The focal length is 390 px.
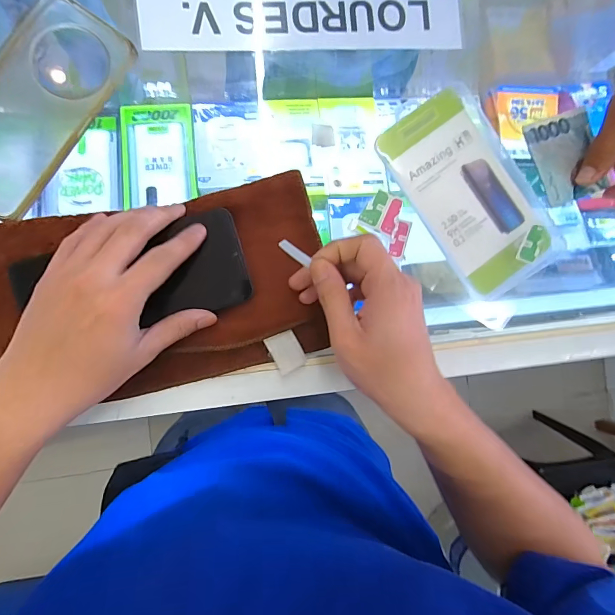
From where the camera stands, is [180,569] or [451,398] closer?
[180,569]

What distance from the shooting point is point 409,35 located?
348 mm

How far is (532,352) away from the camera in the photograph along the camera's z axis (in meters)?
0.389

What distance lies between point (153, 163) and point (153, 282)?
0.365 metres

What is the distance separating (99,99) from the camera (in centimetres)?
30.5

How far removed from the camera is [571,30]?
0.625 meters

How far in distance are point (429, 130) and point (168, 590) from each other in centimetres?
39.2

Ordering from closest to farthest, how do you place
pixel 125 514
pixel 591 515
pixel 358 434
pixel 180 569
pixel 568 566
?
pixel 180 569 < pixel 568 566 < pixel 125 514 < pixel 358 434 < pixel 591 515

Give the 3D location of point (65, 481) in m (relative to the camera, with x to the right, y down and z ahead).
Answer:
(-0.518, 0.372, 0.824)

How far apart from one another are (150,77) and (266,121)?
17.6 cm

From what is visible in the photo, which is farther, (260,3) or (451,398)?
(260,3)

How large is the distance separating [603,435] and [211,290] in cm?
185.9

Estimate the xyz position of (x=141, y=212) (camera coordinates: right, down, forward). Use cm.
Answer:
(-12.0, -6.9, 28.0)

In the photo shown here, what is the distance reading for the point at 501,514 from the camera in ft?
1.008

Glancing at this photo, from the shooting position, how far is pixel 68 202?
1.782ft

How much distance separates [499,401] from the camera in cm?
183.2

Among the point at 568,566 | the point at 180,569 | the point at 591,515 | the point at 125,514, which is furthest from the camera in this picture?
the point at 591,515

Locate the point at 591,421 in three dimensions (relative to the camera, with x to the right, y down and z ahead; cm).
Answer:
(116.6, 47.0, 158.3)

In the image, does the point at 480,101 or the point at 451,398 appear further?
the point at 480,101

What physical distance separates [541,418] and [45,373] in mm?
1688

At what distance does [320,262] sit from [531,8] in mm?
687

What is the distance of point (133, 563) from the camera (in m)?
0.257

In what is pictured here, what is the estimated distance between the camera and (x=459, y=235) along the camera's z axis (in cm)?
34.6
